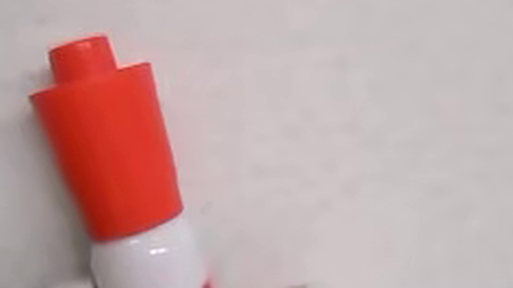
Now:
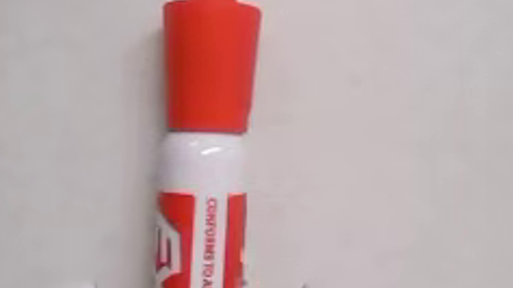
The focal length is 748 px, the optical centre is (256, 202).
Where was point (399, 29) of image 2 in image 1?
[337, 126]
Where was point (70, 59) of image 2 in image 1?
out of view
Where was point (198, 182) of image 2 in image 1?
moved
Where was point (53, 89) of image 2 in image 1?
out of view
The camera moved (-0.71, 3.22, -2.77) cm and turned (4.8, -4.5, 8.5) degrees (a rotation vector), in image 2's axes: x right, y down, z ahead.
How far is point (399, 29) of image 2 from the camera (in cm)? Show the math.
Match in image 1: (337, 126)
Lens distortion: small
Corrected for the turn = (337, 126) rotated by (-4.8, 4.5, -8.5) degrees = (389, 173)
Parallax in y = 173 - 29 = 144 px
Pixels from centre = 173 - 202 = -29 px
Depth = (focal length * move down - pixels from centre * move ahead) / parallax = (748 * 3.22 - (-29) * (-2.77)) / 144 = (2408.56 - 80.33) / 144 = 2328.23 / 144 = 16.2 cm
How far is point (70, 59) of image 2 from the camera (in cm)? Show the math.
Match in image 1: out of view, so can't triangulate
Depth by eye ~ 16.1 cm
